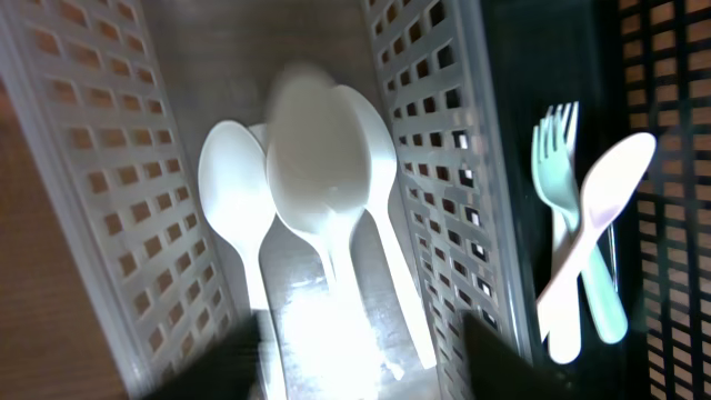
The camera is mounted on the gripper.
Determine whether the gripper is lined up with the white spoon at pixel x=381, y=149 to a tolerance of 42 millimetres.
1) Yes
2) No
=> 1
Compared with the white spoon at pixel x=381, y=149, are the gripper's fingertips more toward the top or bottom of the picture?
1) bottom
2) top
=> 1
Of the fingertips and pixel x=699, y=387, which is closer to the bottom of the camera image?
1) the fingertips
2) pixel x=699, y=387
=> 2
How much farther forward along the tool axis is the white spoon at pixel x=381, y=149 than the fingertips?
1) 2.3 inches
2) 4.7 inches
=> 2
